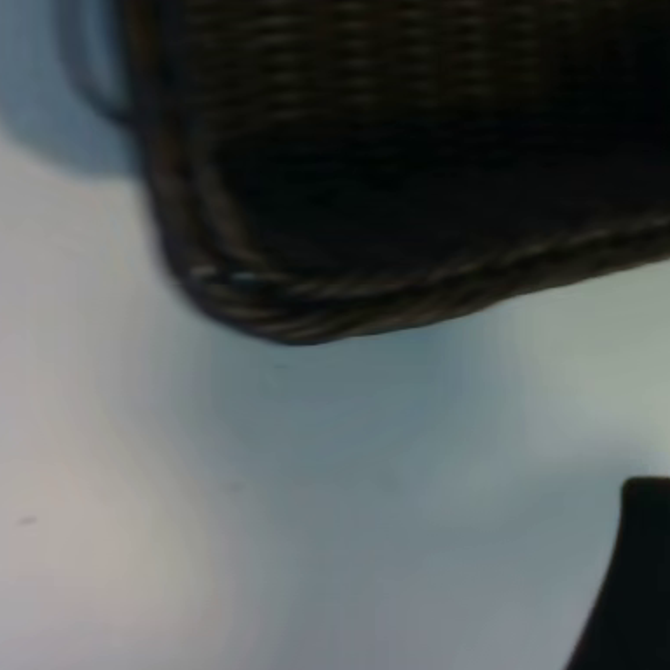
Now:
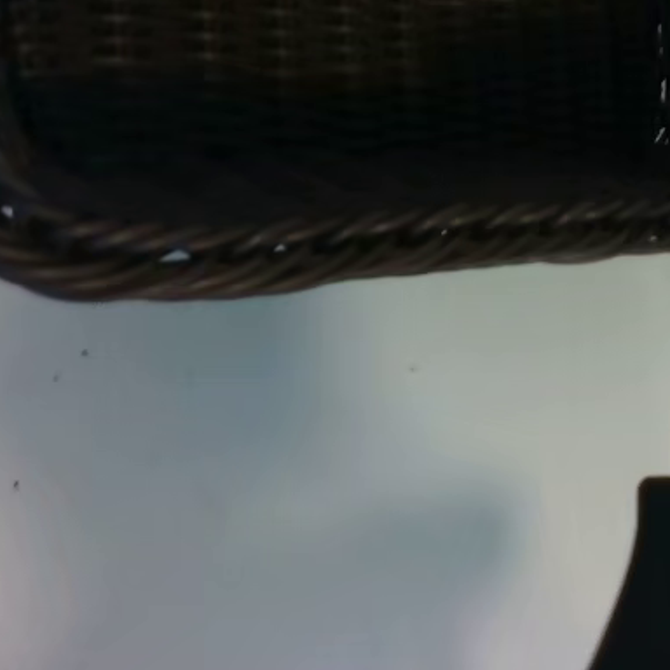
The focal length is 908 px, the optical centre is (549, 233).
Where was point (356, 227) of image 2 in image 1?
[518, 251]
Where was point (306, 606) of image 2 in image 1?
[488, 556]
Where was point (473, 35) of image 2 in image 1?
[587, 40]
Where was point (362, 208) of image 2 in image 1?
[519, 232]
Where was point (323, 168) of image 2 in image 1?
[470, 183]
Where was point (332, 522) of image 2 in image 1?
[502, 484]
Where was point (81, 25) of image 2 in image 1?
[259, 86]
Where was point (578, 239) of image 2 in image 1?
out of view
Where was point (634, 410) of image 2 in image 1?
out of view
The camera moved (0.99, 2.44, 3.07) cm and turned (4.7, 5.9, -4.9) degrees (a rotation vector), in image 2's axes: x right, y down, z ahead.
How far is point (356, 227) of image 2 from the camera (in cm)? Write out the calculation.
Match in image 1: (518, 251)
Lens distortion: small
Corrected for the turn = (518, 251) rotated by (-4.7, -5.9, 4.9) degrees = (419, 319)
Disparity in y = 319 - 227 = 92 px
Pixels from centre = 319 - 233 = 86 px
Depth = (focal length · move down - pixels from centre · move ahead) / disparity = (908 · 2.44 - 86 · 3.07) / 92 = (2215.52 - 264.02) / 92 = 1951.5 / 92 = 21.2 cm
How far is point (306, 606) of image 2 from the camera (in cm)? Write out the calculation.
Match in image 1: (488, 556)
Lens distortion: small
Corrected for the turn = (488, 556) rotated by (-4.7, -5.9, 4.9) degrees = (357, 637)
Disparity in x = 357 - 306 = 51 px
Pixels from centre = 357 - 549 = -192 px
Depth = (focal length · move right - pixels from centre · move ahead) / disparity = (908 · 0.99 - (-192) · 3.07) / 51 = (898.92 - (-589.44)) / 51 = 1488.36 / 51 = 29.2 cm
